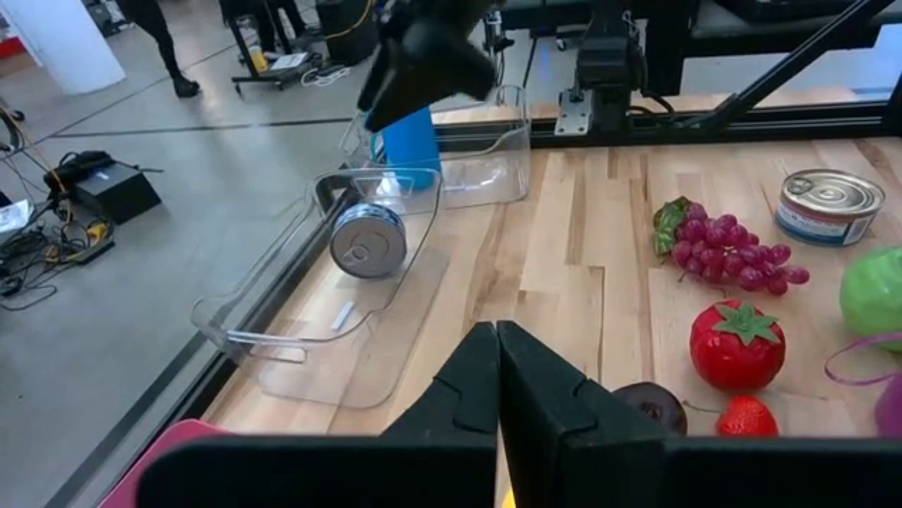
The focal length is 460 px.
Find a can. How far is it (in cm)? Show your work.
Pixel: (369, 242)
Endpoints: (330, 240), (405, 240)
Span in pixels = 405 - 330 = 75 px
Actual span ≈ 8.3 cm
Depth = focal length · actual span / span in pixels = 460 · 8.3 / 75 = 50.9 cm
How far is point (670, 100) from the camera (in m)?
0.773
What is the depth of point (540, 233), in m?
0.563
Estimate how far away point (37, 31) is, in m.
4.220
